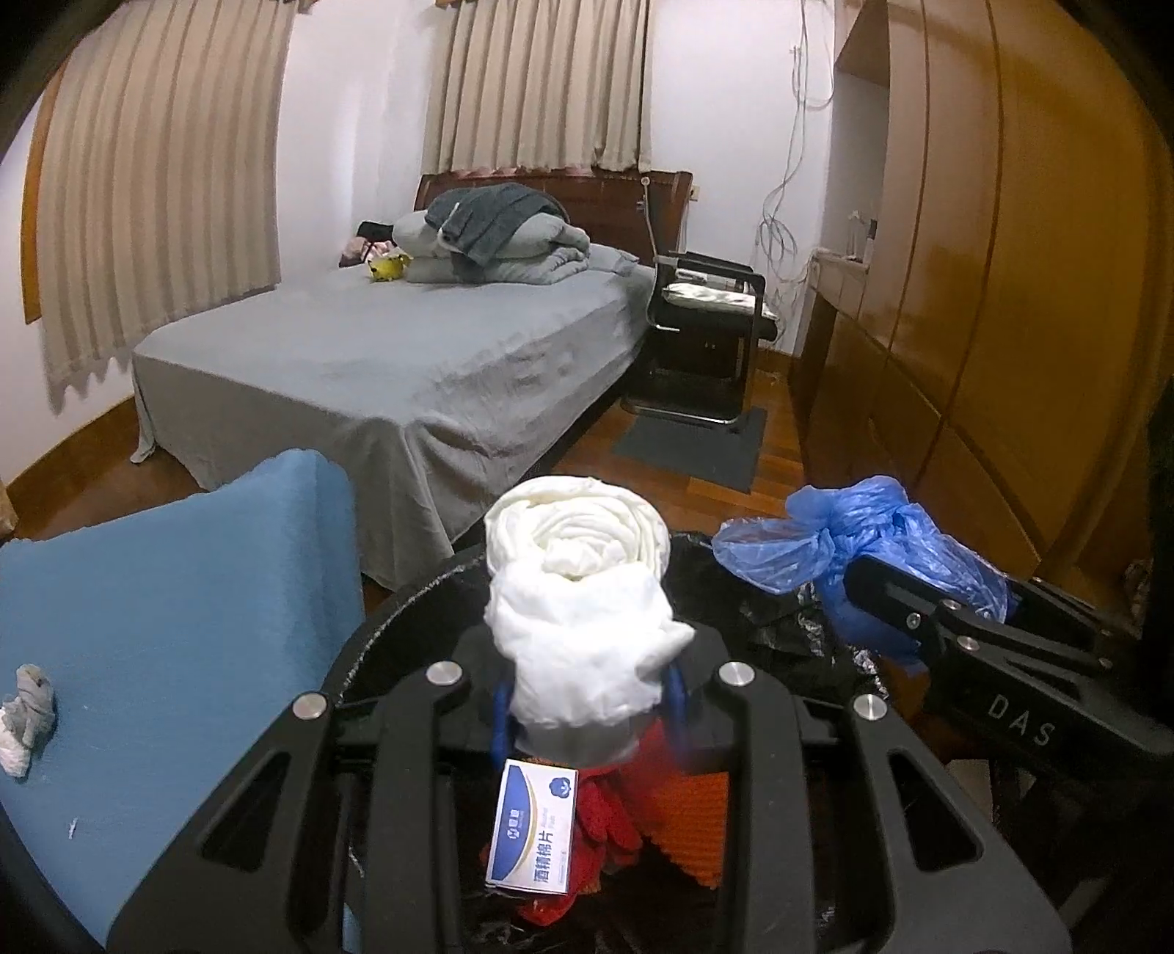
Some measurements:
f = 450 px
(1) How wide is the white cloth roll at 580,614, for grasping purposes? Tell me briefly.
Solution: Looks like 38 millimetres.
